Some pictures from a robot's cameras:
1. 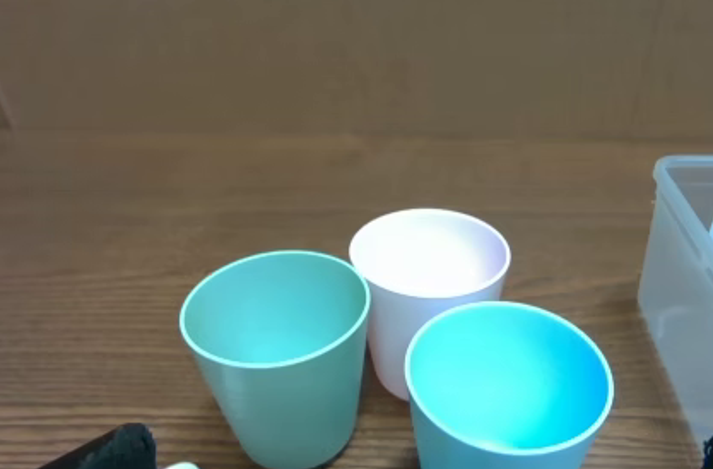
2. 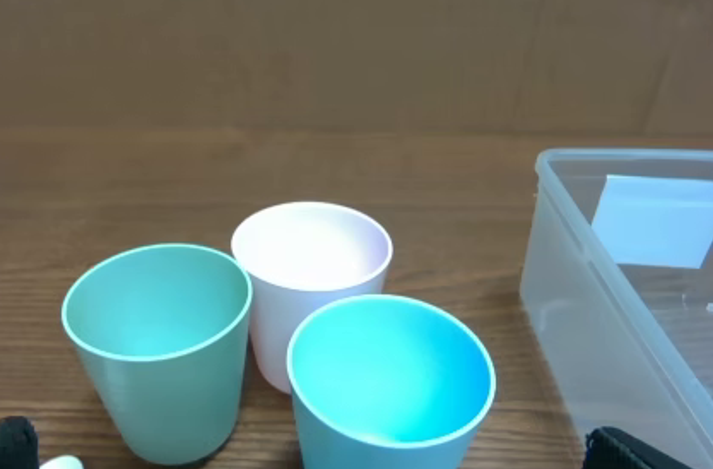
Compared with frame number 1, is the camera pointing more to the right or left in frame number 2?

right

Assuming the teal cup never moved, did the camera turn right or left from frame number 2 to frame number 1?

left

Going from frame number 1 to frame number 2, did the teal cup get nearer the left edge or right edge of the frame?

left edge

